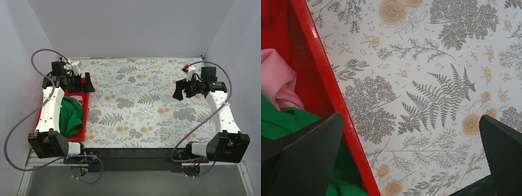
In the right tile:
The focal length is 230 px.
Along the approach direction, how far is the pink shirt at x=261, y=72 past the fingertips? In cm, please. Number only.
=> 8.8
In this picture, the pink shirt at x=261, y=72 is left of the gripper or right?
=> left
